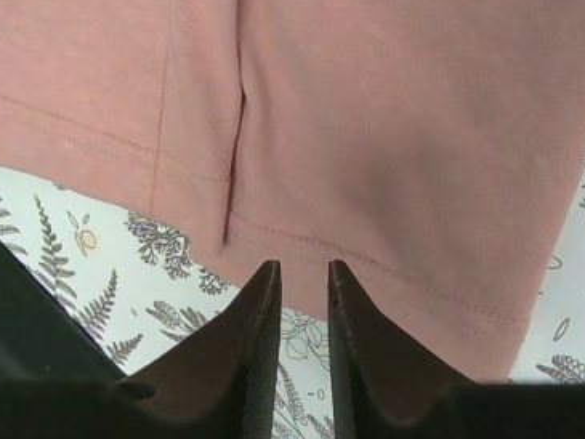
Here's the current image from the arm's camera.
Hey, which is nearer the camera, the spot at column 74, row 330 or the spot at column 215, row 335?
The spot at column 215, row 335.

Is the separation between the spot at column 363, row 93 and the camera under 40 centimetres? Return a boolean.
True

How far does the spot at column 528, row 237 lie from the point of view of this shot, in centimetres? A rough figure will do. Say it as you would aloud.
Seventeen centimetres.

What's the spatial distance between the spot at column 215, row 335 and the spot at column 162, row 135, in centimetres? A rough figure will do. Say it as you would aloud.
Twelve centimetres.

